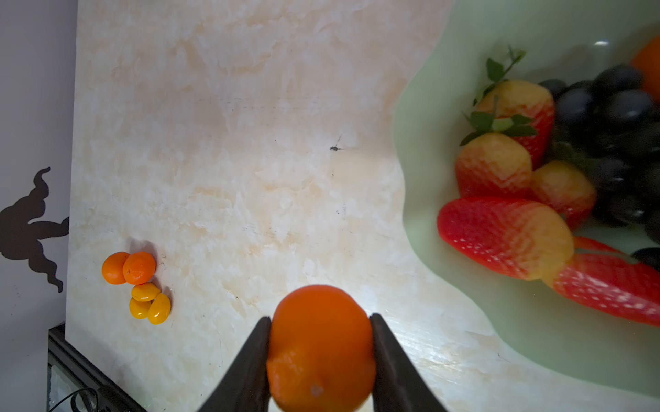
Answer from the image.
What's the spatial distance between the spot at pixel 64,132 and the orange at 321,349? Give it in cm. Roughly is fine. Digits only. 69
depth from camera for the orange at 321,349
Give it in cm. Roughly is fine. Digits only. 7
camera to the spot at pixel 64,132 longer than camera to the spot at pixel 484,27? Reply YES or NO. YES
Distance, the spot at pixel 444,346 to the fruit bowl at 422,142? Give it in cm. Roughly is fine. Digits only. 16
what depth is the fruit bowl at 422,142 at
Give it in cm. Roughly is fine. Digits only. 15
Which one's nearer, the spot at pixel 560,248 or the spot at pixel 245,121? spot at pixel 560,248
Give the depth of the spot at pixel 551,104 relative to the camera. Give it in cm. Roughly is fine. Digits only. 14
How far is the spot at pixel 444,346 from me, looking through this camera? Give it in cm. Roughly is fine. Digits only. 19
